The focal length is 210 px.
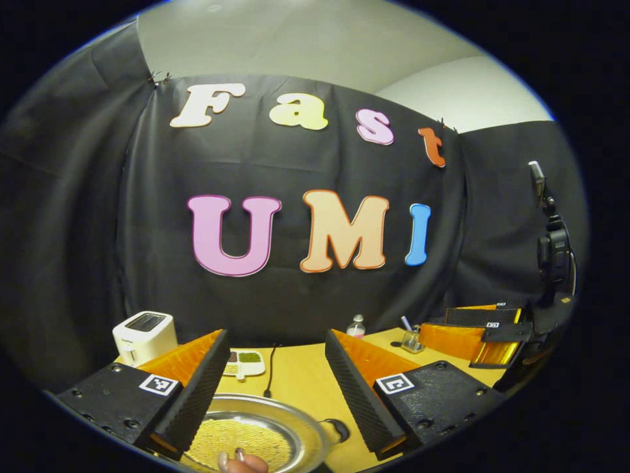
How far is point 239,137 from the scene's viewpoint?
652 mm

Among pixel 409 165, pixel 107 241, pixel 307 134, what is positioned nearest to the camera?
pixel 107 241

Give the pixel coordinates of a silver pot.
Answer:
[251,433]

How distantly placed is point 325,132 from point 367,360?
0.843 meters

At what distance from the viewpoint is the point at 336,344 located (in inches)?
4.60

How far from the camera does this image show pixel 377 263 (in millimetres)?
763

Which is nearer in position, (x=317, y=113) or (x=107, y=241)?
(x=107, y=241)

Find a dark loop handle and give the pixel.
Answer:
(339, 430)

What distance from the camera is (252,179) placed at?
66.2 cm

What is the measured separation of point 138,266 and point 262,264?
0.444 metres

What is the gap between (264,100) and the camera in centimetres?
68.4

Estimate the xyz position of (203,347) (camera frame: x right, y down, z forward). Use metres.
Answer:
(-0.064, 0.077, 0.098)

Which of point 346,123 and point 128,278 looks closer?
point 128,278

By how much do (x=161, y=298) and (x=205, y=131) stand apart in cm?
71.5

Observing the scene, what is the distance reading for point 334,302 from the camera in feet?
2.382

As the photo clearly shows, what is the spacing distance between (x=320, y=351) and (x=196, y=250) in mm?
574

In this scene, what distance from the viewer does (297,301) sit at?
0.690 metres

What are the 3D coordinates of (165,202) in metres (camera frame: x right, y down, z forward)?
(-0.501, -0.137, 0.572)

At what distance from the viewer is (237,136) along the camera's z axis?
650mm
